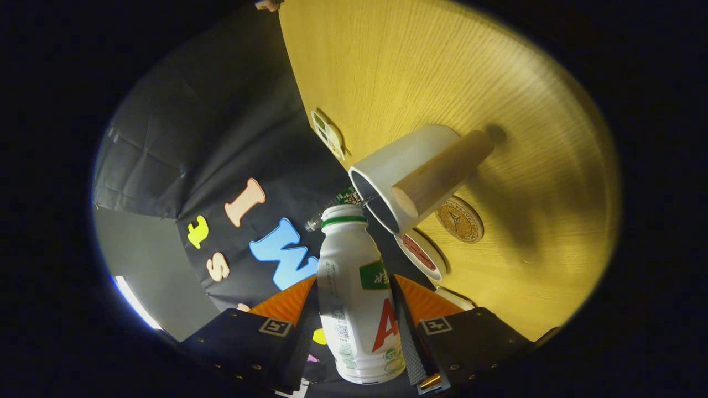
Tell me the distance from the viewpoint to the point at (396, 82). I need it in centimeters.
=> roughly 12.8 centimeters
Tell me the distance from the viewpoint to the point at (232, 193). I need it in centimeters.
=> roughly 90.3 centimeters
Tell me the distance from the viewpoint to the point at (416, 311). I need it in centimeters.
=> roughly 8.1 centimeters
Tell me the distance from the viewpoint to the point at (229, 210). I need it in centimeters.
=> roughly 88.8 centimeters
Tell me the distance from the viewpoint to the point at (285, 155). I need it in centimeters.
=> roughly 91.3 centimeters
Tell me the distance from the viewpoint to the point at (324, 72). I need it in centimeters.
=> roughly 23.0 centimeters
